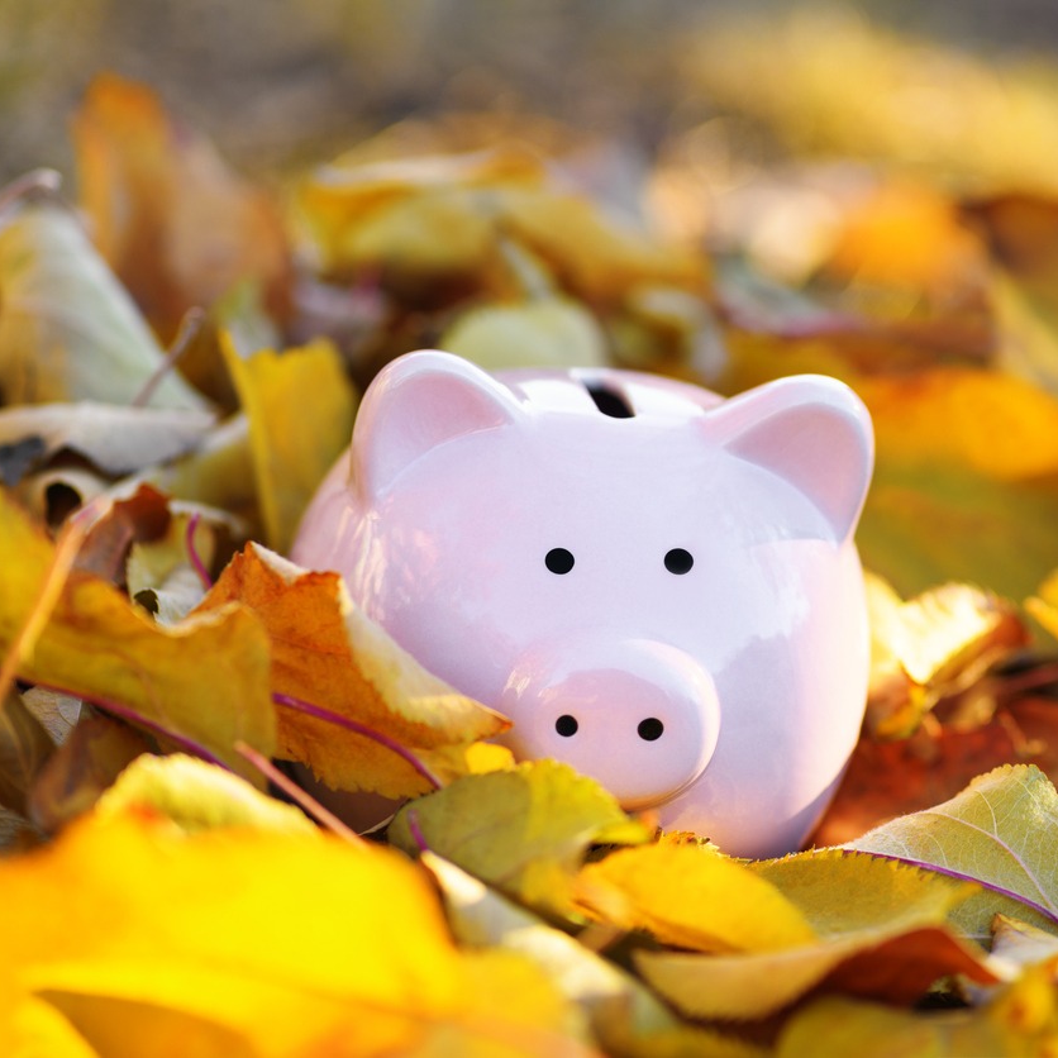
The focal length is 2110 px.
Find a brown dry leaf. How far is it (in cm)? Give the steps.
Pixel: (348, 684)
Opposite edges: (228, 567), (444, 780)
Apparent span = √((444 − 228)² + (780 − 567)²) = 303 px
Actual span ≈ 4.6 cm
Depth = focal length × actual span / apparent span = 2110 × 4.6 / 303 = 32.0 cm
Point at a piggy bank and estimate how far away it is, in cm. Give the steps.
Pixel: (622, 575)
Opposite edges: (354, 432), (859, 703)
Apparent span = √((859 − 354)² + (703 − 432)²) = 573 px
Actual span ≈ 9.5 cm
Depth = focal length × actual span / apparent span = 2110 × 9.5 / 573 = 35.0 cm
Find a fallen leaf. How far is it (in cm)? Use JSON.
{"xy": [1019, 857], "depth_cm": 34.1}
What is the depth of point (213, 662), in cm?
31.1
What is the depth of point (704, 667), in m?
0.341
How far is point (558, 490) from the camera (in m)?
0.347
